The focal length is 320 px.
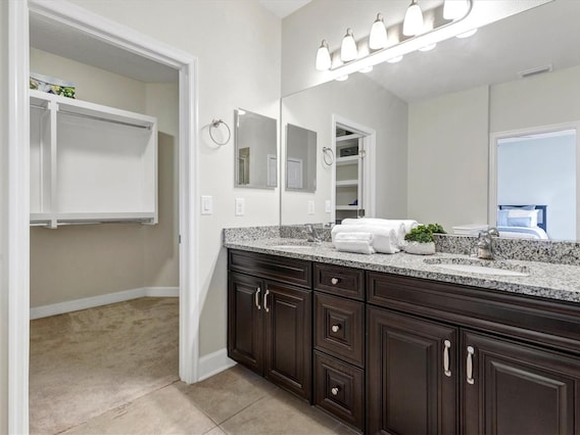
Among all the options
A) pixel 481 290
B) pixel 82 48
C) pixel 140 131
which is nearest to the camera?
pixel 481 290

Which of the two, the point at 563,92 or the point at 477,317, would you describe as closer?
the point at 477,317

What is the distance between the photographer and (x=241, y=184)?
2372mm

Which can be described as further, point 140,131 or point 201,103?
point 140,131

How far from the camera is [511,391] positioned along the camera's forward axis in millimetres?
1072

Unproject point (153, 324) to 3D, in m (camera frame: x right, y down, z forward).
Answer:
(-1.33, 1.04, 3.12)

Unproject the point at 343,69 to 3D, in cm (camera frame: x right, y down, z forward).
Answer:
(38, -105, 228)

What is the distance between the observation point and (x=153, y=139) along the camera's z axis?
372 centimetres

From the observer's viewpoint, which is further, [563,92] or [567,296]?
[563,92]

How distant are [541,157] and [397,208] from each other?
0.76 metres

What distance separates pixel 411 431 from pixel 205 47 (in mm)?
2442

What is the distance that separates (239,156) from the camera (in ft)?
7.72

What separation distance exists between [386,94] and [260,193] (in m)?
1.14

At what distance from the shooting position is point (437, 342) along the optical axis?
48.8 inches

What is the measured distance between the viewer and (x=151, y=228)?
13.4 feet

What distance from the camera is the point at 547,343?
3.28 ft

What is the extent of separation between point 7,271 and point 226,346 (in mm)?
1365

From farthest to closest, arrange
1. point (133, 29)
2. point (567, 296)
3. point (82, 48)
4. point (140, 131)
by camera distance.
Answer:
1. point (140, 131)
2. point (82, 48)
3. point (133, 29)
4. point (567, 296)

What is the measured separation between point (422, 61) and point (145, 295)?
3915 mm

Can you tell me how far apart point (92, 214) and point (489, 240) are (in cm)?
347

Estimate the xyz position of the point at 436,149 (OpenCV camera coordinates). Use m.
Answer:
(0.87, -0.40, 1.90)

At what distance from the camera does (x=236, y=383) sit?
2.07 m

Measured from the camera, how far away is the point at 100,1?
1702 mm
